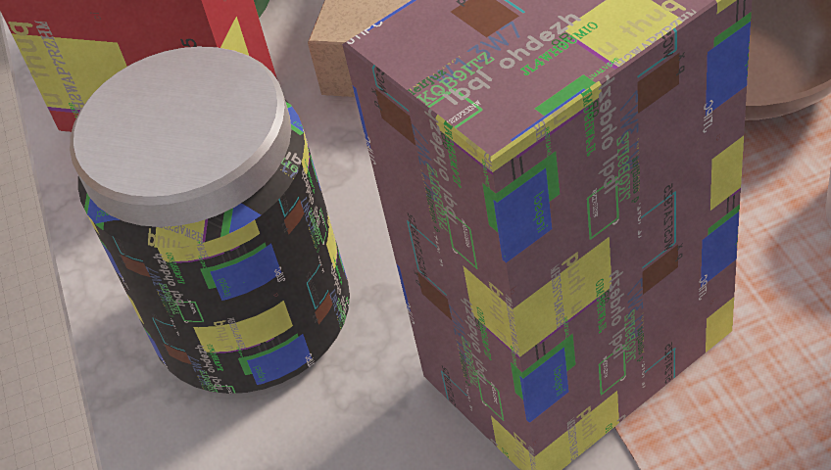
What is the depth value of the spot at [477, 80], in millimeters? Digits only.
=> 370
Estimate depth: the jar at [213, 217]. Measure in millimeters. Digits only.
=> 453
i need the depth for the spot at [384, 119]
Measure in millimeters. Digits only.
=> 396
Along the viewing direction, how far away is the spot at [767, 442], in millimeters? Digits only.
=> 480
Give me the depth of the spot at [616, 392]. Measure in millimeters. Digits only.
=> 477
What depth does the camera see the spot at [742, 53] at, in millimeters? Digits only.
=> 402
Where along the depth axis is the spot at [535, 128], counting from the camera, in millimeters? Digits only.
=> 356
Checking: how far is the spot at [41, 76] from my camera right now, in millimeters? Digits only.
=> 609
